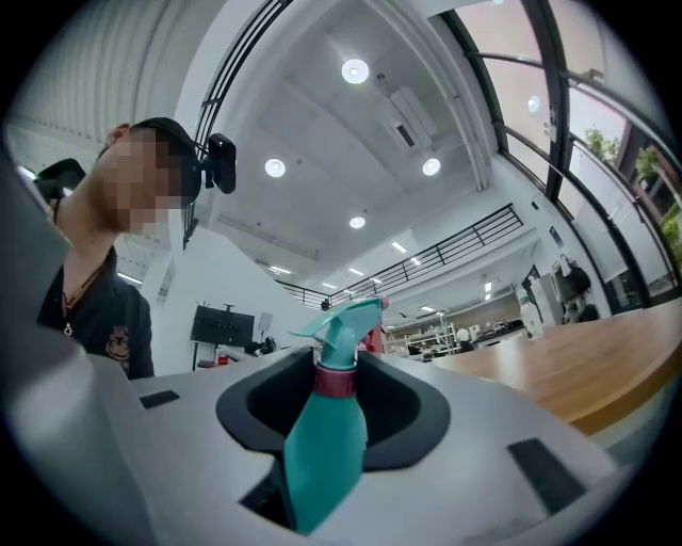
Out of pixel (318, 205) and the dark red collar near (335, 381), which is closer in?
Answer:
The dark red collar near (335, 381)
So how far is pixel (261, 158) from pixel (333, 181)?
Answer:
~6.8 ft
Is pixel (255, 180) more in the foreground than pixel (383, 142)? Yes or no?
Answer:
No
Depth estimate for pixel (261, 158), please.
Answer:
~11.5 ft
